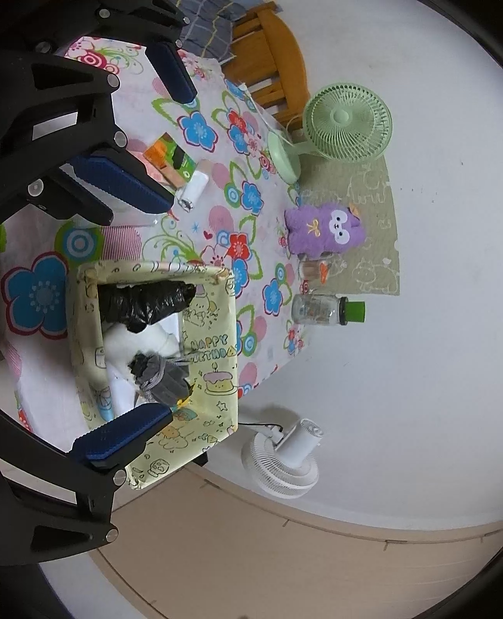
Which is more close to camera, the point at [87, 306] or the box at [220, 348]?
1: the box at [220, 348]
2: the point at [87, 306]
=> 2
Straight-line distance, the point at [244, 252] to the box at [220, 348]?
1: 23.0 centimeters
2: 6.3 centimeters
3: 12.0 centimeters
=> 1
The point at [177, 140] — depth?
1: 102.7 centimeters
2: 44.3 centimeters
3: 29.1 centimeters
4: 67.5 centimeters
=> 3
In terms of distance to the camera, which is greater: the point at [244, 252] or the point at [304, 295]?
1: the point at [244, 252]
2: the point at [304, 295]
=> 2
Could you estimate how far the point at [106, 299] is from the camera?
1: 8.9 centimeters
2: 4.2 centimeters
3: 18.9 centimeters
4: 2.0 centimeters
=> 3
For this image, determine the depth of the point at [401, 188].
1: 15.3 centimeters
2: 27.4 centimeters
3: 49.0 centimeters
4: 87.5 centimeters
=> 3
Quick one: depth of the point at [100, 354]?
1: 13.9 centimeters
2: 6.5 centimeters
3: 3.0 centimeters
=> 1
